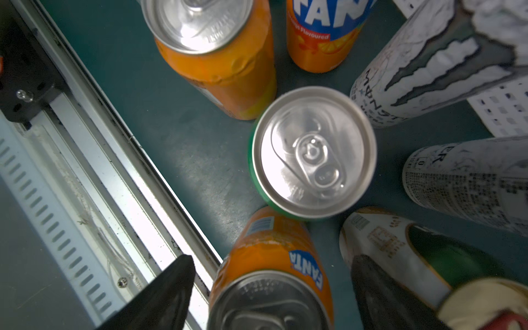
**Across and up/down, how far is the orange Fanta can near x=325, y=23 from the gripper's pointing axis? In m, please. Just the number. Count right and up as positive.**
[0.037, 0.110]

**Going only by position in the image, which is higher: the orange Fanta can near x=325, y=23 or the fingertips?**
the orange Fanta can near x=325, y=23

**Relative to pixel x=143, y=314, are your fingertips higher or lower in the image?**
higher

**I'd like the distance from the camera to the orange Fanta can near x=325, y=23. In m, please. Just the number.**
0.125

